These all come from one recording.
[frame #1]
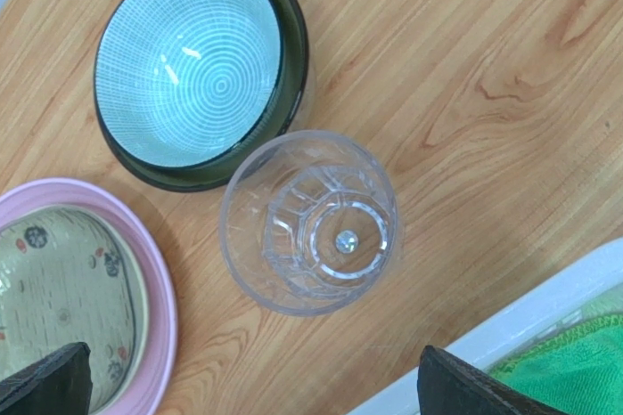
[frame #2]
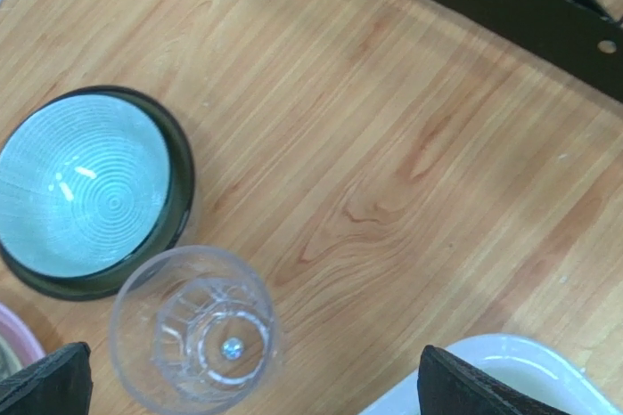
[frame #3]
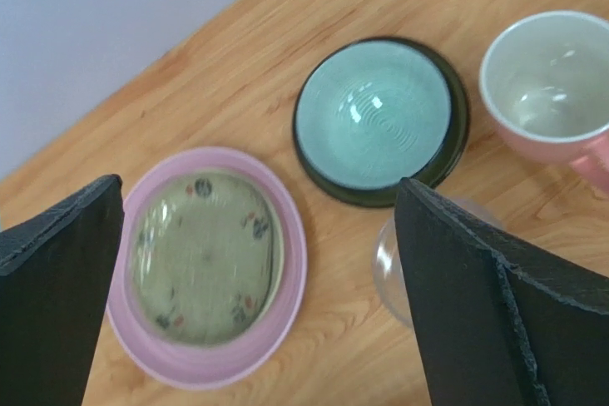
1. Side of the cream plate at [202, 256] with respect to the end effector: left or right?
left
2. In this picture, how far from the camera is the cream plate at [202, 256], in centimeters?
47.8
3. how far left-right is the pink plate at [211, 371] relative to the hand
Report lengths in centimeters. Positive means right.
-3.9
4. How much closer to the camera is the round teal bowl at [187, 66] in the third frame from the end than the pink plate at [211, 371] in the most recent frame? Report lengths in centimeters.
7.6
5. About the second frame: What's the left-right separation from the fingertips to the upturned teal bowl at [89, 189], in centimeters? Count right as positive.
-11.0
